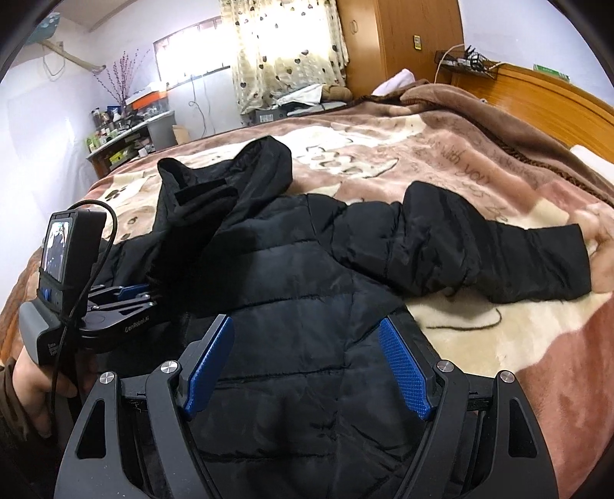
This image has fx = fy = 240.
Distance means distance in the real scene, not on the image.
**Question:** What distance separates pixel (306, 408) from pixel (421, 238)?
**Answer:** 0.192 m.

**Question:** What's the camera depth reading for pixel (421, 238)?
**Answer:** 0.225 m.

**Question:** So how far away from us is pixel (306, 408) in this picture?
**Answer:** 0.153 m.

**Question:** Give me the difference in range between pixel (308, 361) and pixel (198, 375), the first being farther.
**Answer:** 0.111 m.

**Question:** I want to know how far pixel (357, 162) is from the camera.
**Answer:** 0.522 m.

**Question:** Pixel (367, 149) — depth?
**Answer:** 0.581 m.

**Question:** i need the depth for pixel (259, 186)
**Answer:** 0.345 m.

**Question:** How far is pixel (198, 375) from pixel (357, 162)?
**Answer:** 0.548 m.

